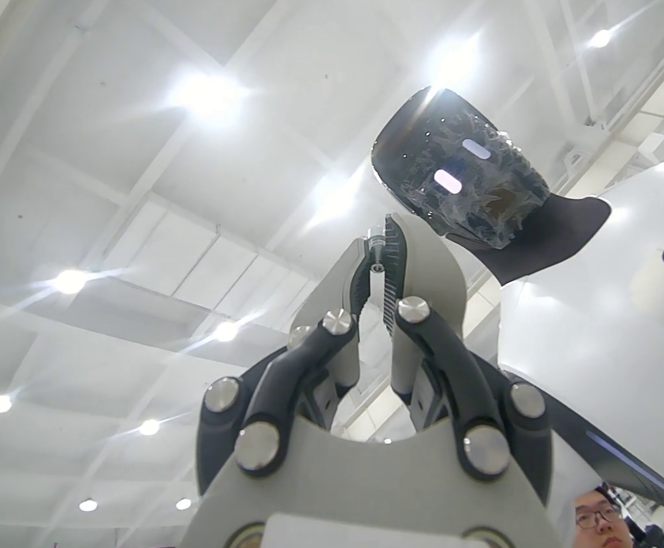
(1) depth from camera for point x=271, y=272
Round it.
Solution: 331 centimetres from the camera.
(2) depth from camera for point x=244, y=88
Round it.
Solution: 225 centimetres from the camera.
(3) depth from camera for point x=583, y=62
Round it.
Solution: 275 centimetres from the camera.
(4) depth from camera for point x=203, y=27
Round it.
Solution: 194 centimetres from the camera.
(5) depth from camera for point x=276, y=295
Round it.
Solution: 352 centimetres from the camera.
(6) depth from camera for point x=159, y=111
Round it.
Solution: 218 centimetres from the camera.
